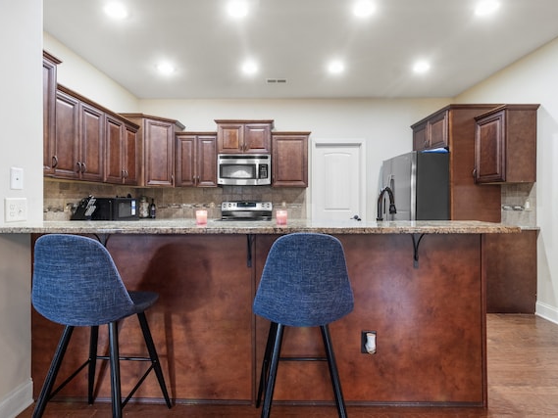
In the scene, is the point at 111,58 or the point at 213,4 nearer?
the point at 213,4

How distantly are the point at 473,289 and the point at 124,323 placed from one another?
1.91 meters

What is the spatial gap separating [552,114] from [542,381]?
2369 millimetres

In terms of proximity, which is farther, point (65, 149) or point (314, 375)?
point (65, 149)

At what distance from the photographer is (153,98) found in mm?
4357

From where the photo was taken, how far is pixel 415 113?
446 centimetres

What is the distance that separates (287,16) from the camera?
2429 millimetres

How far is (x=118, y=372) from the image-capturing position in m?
1.26

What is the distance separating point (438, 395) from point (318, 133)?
11.4 ft

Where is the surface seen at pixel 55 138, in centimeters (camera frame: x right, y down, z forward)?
(-167, -53, 226)

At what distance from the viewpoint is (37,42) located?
1.70m

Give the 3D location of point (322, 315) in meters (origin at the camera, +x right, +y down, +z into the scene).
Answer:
(0.17, 0.43, 1.26)

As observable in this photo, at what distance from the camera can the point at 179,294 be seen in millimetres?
1683

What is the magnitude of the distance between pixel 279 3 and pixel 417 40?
4.51 feet

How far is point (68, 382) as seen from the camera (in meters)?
1.53

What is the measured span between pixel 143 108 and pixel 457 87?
4.25 metres

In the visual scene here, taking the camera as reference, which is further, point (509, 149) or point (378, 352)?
point (509, 149)

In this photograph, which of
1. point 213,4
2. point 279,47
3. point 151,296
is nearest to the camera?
point 151,296

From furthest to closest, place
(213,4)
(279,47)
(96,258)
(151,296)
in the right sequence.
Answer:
(279,47)
(213,4)
(151,296)
(96,258)

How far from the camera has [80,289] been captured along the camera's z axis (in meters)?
1.21

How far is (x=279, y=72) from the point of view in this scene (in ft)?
11.5

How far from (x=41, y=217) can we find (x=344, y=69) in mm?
3137

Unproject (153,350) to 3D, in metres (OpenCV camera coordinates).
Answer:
(-0.62, 0.70, 1.50)
